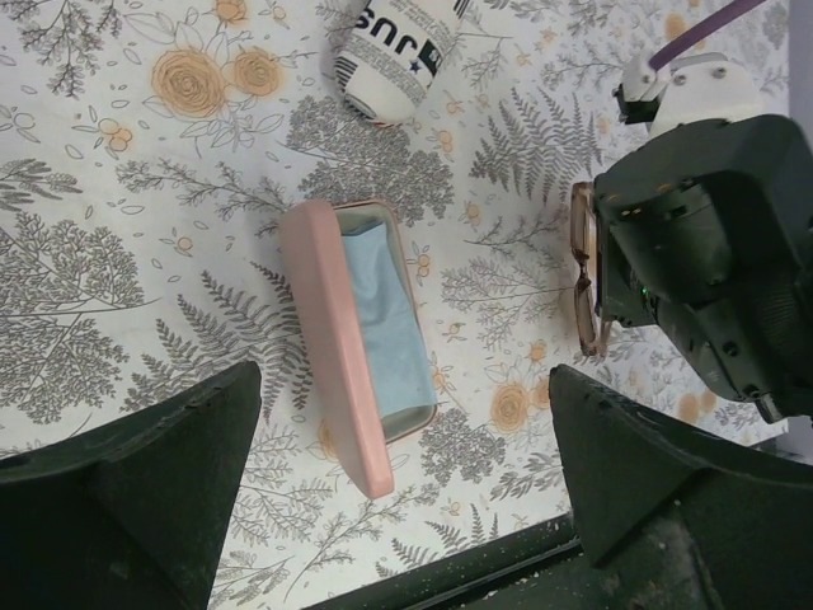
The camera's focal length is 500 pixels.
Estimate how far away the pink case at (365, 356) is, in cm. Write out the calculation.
Physical size ~ 14.5 cm
Edges: (331, 204), (393, 478)
Apparent size = sqrt((393 - 331)**2 + (478 - 204)**2) = 281 px
Distance = focal length * physical size / apparent size = 500 * 14.5 / 281 = 25.8 cm
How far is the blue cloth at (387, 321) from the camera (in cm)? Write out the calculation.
Physical size ~ 12.9 cm
Edges: (365, 225), (408, 406)
Apparent size = sqrt((408 - 365)**2 + (406 - 225)**2) = 186 px
Distance = focal length * physical size / apparent size = 500 * 12.9 / 186 = 34.7 cm
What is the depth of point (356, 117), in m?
0.339
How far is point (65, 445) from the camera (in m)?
0.083
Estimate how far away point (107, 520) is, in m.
0.074
